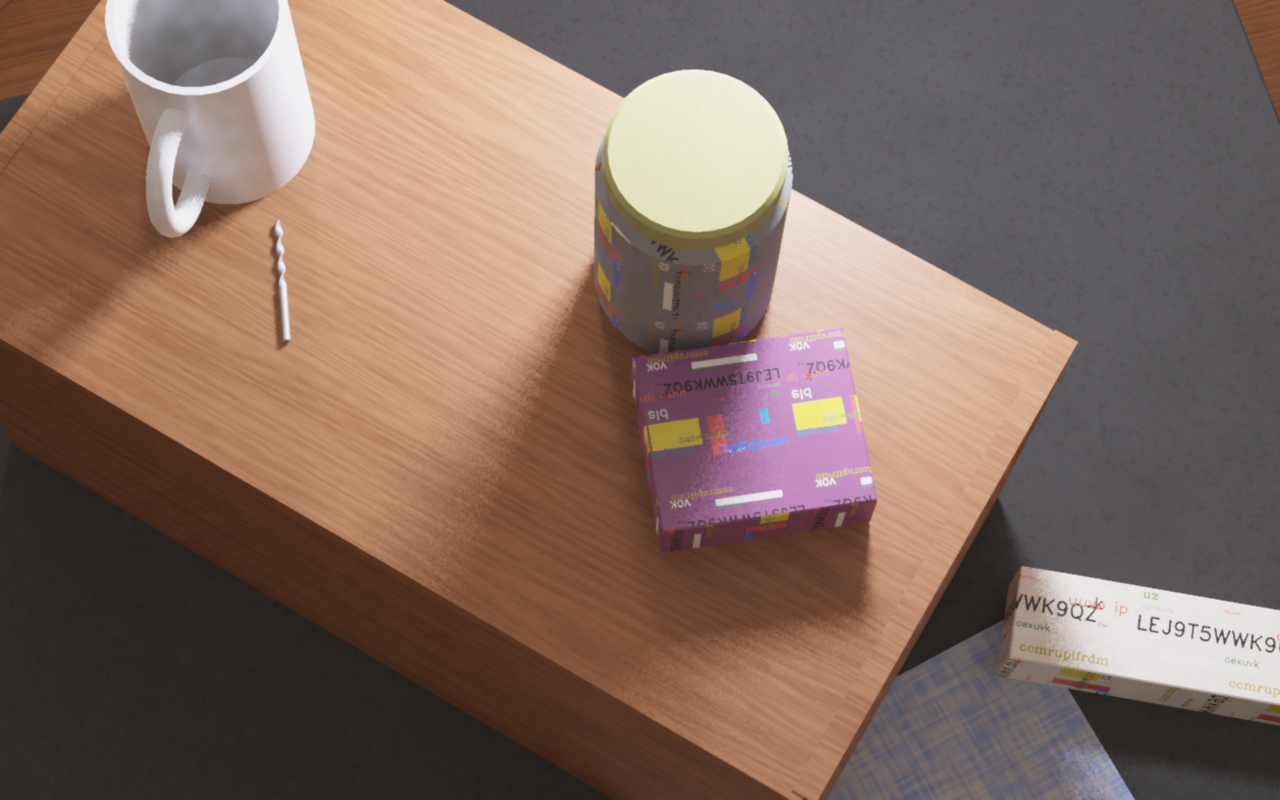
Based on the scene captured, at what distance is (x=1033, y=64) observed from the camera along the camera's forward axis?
1320 millimetres

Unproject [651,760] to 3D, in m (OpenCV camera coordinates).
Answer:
(0.005, 0.152, 1.054)

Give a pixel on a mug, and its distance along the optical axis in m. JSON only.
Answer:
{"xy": [221, 122], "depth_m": 0.980}

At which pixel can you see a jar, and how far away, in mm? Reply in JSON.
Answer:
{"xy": [689, 211], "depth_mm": 919}

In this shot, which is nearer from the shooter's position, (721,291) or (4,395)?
(721,291)

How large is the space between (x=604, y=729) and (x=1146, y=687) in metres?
0.284

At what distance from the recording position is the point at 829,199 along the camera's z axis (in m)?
1.292

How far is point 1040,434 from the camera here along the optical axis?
1251 mm

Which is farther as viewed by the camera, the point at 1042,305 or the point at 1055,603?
the point at 1042,305

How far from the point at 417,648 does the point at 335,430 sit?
146 millimetres

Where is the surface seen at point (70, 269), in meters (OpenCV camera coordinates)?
(-0.237, -0.054, 1.040)

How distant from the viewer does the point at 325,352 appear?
1.030 meters

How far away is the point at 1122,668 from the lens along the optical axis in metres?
1.172

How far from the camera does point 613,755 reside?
1.090 m

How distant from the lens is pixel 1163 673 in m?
1.172

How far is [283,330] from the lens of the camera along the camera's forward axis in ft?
3.378

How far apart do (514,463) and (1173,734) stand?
0.383 m

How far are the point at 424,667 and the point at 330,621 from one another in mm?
59

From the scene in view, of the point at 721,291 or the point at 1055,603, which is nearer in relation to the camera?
the point at 721,291
